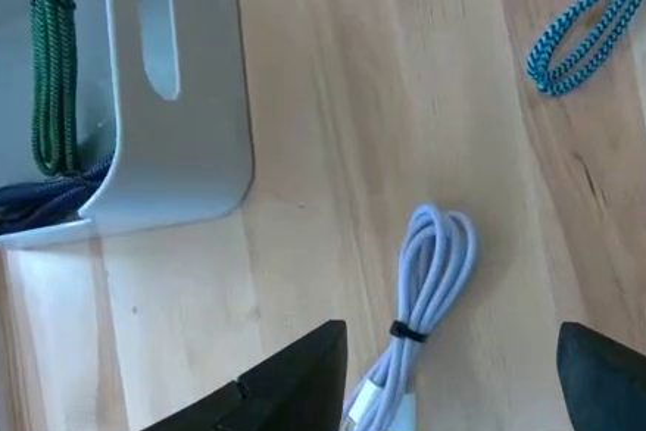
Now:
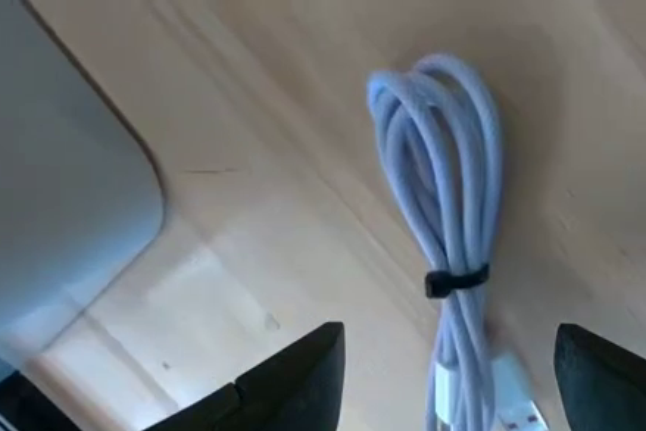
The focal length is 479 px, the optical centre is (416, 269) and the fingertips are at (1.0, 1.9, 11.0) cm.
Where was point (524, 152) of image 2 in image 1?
[477, 283]
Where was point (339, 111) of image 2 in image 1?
[390, 207]
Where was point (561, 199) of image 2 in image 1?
[484, 314]
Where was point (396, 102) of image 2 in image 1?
[430, 223]
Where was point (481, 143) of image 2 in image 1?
[461, 266]
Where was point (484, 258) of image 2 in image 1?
[429, 328]
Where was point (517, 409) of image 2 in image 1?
out of view
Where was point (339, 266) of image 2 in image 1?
[331, 295]
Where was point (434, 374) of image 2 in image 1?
[362, 386]
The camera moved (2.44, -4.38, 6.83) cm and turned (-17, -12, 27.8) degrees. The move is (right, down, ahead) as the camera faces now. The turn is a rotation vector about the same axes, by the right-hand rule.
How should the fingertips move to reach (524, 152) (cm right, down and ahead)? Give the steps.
In image 1: (477, 283)
Lens distortion: small
Corrected for the turn = (477, 283) rotated by (17, 12, -27.8) degrees = (548, 80)
Shift in y = 80 − 152 = -72 px
Pixels from centre = 80 − 269 = -189 px
Depth = (focal length × move down − pixels from centre × move ahead) / shift = (479 × (-4.38) − (-189) × 6.83) / (-72) = (-2098.02 − (-1290.87)) / (-72) = -807.15 / (-72) = 11.2 cm
Right of the camera = (x − centre x) × depth / focal length = (524 − 416) × 11.2 / 479 = 2.5 cm
Down from the camera = (y − centre y) × depth / focal length = (152 − 269) × 11.2 / 479 = -2.7 cm
From the fingertips = (right, down, depth) − fingertips = (2.5, -2.7, 11.2) − (1.0, 1.9, 11.0) = (1.5, -4.6, 0.2) cm
Between the fingers? no
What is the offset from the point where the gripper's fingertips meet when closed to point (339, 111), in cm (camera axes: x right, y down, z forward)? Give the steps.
In image 1: (390, 207)
Lens distortion: small
Corrected for the turn = (390, 207) rotated by (17, 12, -27.8) degrees = (425, 54)
Shift in x = 425 − 339 = 86 px
Pixels from centre = 425 − 416 = 9 px
Depth = (focal length × move right − pixels from centre × move ahead) / shift = (479 × 2.44 − 9 × 6.83) / 86 = (1168.76 − 61.47) / 86 = 1107.29 / 86 = 12.9 cm
Right of the camera = (x − centre x) × depth / focal length = (339 − 416) × 12.9 / 479 = -2.1 cm
Down from the camera = (y − centre y) × depth / focal length = (111 − 269) × 12.9 / 479 = -4.3 cm
From the fingertips = (right, down, depth) − fingertips = (-2.1, -4.3, 12.9) − (1.0, 1.9, 11.0) = (-3.1, -6.2, 1.9) cm
Between the fingers? no
